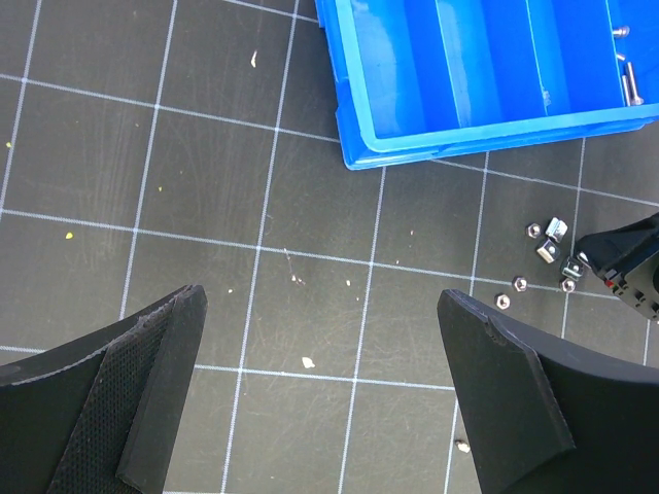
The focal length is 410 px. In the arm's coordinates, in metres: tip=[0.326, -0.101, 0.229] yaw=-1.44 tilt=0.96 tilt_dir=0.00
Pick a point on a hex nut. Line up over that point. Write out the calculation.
Hex nut: at (533, 231)
Going straight down, the gripper lands at: (279, 286)
Error right in the picture ~ 0.255 m
Error up in the picture ~ 0.055 m
Picture right, in the arm's axes = (cos(yaw), sin(yaw)) = (cos(-1.44), sin(-1.44)) = (0.130, -0.991)
Picture up, in the arm's axes = (-sin(yaw), cos(yaw)) = (0.991, 0.130)
Move = error right * picture right + error up * picture up = 0.255 * (0.130, -0.991) + 0.055 * (0.991, 0.130) = (0.088, -0.246) m
Target = tip + move = (0.326, -0.101) + (0.088, -0.246) = (0.414, -0.347) m
Distance to move = sqrt(0.088**2 + (-0.246)**2) = 0.261 m
Already lined up (within 0.02 m)? 0.261 >= 0.02, so no
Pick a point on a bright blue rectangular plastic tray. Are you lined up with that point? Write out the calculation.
Bright blue rectangular plastic tray: at (440, 77)
Going straight down, the gripper lands at: (279, 286)
Error right in the picture ~ 0.132 m
Error up in the picture ~ 0.179 m
Picture right, in the arm's axes = (cos(yaw), sin(yaw)) = (cos(-1.44), sin(-1.44)) = (0.130, -0.991)
Picture up, in the arm's axes = (-sin(yaw), cos(yaw)) = (0.991, 0.130)
Move = error right * picture right + error up * picture up = 0.132 * (0.130, -0.991) + 0.179 * (0.991, 0.130) = (0.195, -0.108) m
Target = tip + move = (0.326, -0.101) + (0.195, -0.108) = (0.521, -0.209) m
Distance to move = sqrt(0.195**2 + (-0.108)**2) = 0.223 m
Lined up (within 0.02 m)? 0.223 >= 0.02, so no
